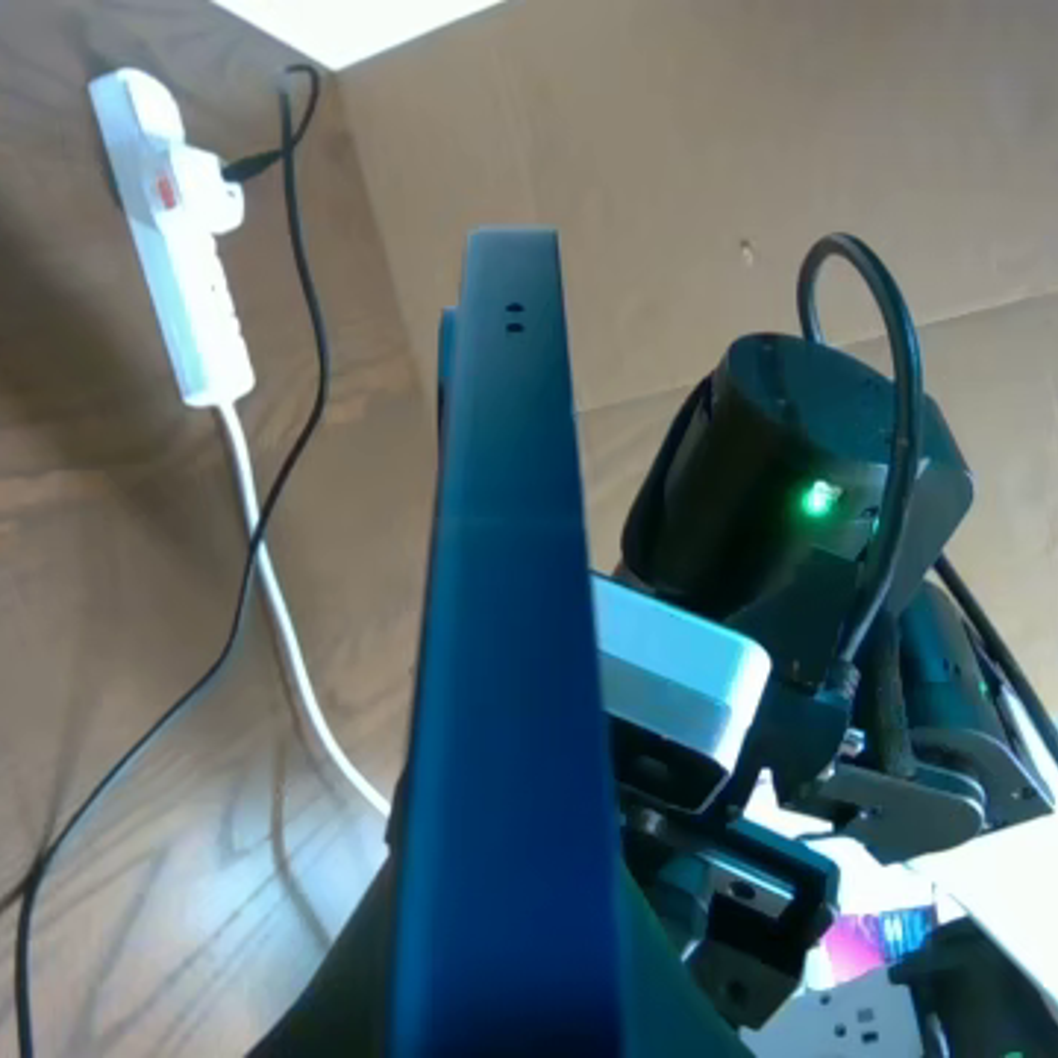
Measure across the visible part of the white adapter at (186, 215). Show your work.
Real size ≈ 20.3 cm
Edge pixels: (142, 75), (243, 394)
Size in pixels = √((243 - 142)² + (394 - 75)²) = 335 px
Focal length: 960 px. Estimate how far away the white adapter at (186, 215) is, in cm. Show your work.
Depth = focal length × real size / size in pixels = 960 × 20.3 / 335 = 58.2 cm
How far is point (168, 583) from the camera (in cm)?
54.8
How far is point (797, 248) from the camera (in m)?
0.885
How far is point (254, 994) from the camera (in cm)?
54.3
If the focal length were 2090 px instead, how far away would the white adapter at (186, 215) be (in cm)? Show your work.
Depth = focal length × real size / size in pixels = 2090 × 20.3 / 335 = 126.6 cm
